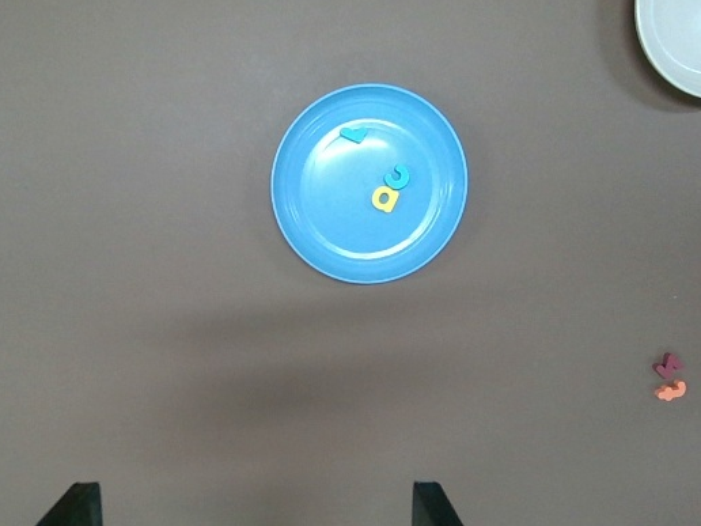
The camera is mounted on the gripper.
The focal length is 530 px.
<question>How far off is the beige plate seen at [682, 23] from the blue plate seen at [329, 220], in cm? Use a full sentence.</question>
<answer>The segment joining the blue plate seen at [329, 220] and the beige plate seen at [682, 23] has a length of 39.1 cm.</answer>
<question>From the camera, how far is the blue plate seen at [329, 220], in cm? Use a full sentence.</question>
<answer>From where the picture was taken, the blue plate seen at [329, 220] is about 55.1 cm away.</answer>
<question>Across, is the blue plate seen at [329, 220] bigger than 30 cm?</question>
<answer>no</answer>
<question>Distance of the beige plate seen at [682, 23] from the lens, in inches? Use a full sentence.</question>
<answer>The beige plate seen at [682, 23] sits 20.0 in from the camera.</answer>
